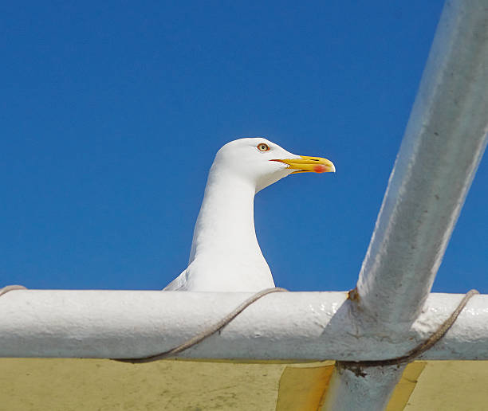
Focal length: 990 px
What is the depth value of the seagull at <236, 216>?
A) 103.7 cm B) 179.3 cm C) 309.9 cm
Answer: A) 103.7 cm
